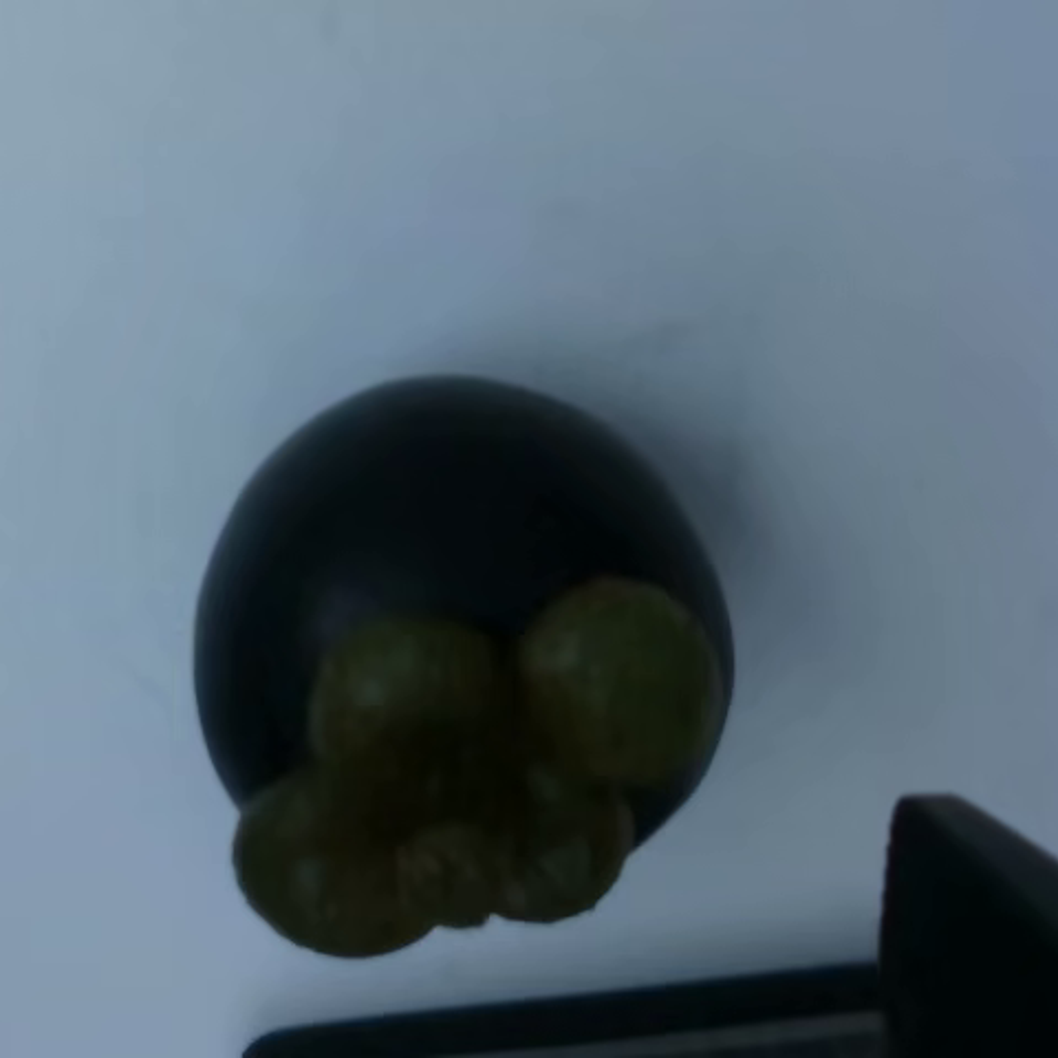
I'm curious how wide the green fruit at [620, 682] is. In m, please. No need to be exact. Answer in a sentence. Answer: The real-world width of the green fruit at [620, 682] is close to 0.02 meters.
